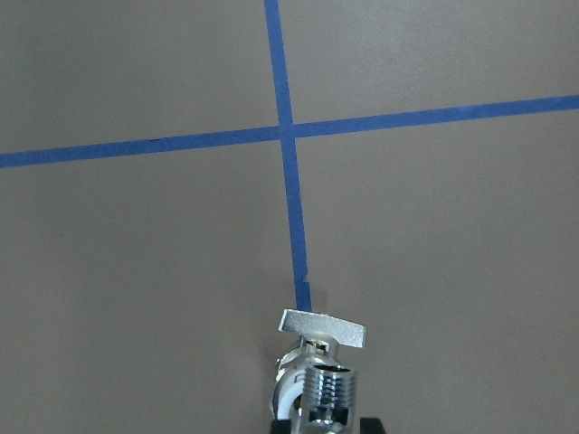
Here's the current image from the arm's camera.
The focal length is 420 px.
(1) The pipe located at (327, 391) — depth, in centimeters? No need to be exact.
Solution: about 17 cm
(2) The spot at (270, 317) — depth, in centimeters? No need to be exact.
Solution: about 28 cm
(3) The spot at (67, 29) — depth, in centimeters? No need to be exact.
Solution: about 30 cm
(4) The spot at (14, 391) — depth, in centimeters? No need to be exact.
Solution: about 28 cm
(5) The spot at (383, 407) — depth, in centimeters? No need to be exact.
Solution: about 28 cm
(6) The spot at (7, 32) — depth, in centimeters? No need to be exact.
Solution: about 30 cm
